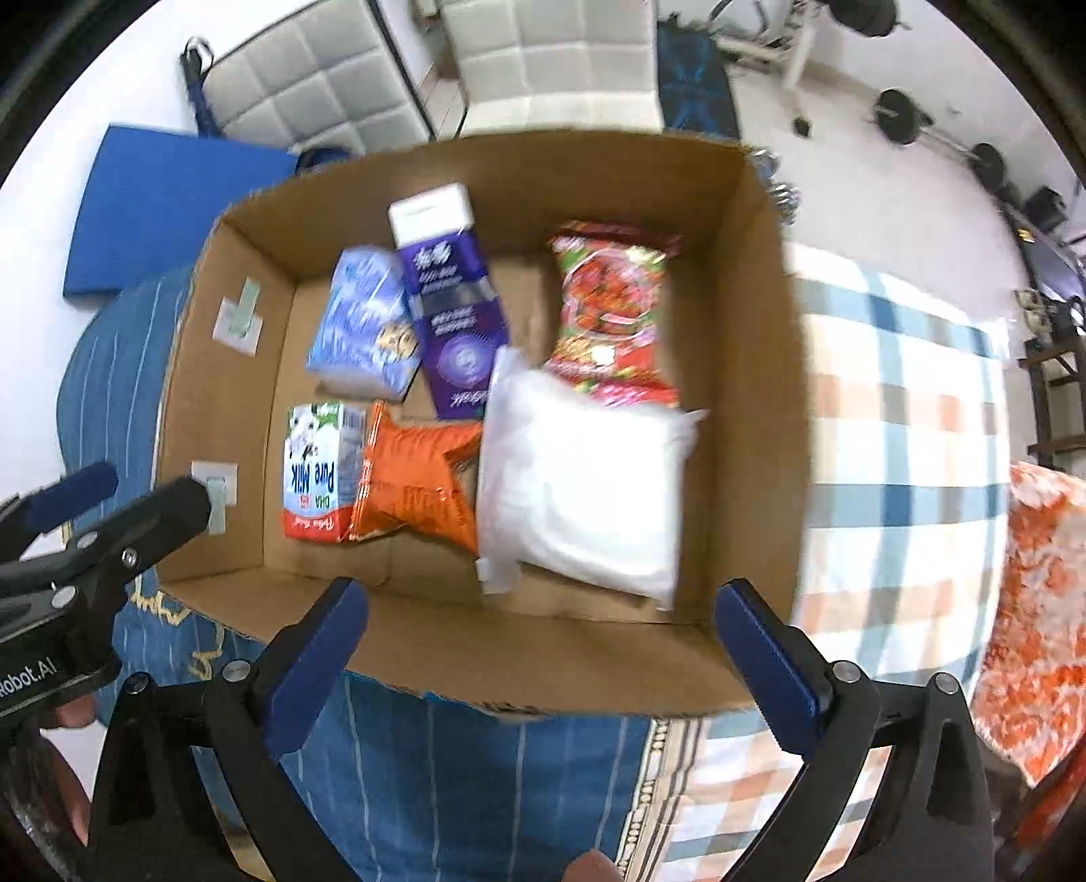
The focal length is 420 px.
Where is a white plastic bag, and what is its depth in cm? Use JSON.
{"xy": [578, 494], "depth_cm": 18.8}
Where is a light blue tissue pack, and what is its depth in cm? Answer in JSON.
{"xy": [364, 353], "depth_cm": 24.0}
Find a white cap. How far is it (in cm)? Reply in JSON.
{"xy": [435, 212], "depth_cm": 19.3}
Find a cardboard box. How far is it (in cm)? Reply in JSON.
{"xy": [556, 644], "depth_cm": 19.9}
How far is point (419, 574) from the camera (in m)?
0.258
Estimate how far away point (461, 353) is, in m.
0.244
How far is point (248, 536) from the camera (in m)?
0.260
